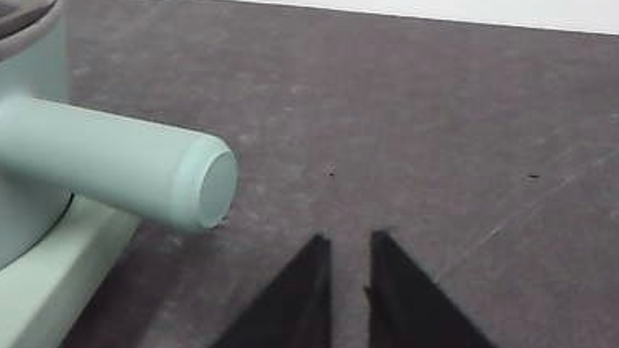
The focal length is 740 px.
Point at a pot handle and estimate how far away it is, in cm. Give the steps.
Pixel: (161, 173)
Opposite edges: (96, 198), (121, 116)
Apparent size = √((121 − 96)² + (198 − 116)²) = 86 px
Actual size ≈ 2.8 cm
Depth = focal length × actual size ÷ apparent size = 740 × 2.8 ÷ 86 = 24.1 cm
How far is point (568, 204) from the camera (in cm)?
43.9
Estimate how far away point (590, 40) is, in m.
0.712
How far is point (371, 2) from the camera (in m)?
0.751
